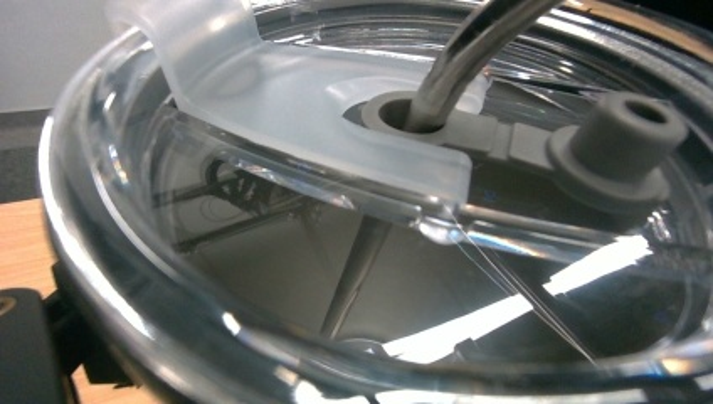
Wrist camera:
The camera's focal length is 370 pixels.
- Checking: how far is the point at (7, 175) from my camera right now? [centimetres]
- 129.5 centimetres
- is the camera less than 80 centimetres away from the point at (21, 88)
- no
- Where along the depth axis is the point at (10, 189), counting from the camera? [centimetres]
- 125.6 centimetres
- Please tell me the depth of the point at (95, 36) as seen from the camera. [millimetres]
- 1413 millimetres
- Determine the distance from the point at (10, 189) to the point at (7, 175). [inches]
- 3.1 inches
